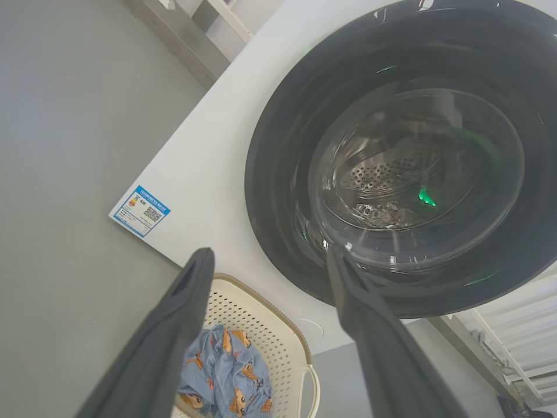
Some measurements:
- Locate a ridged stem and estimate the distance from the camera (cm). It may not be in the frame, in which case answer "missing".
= missing
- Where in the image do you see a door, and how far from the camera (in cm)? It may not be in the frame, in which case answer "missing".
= (279, 174), 40.5 cm
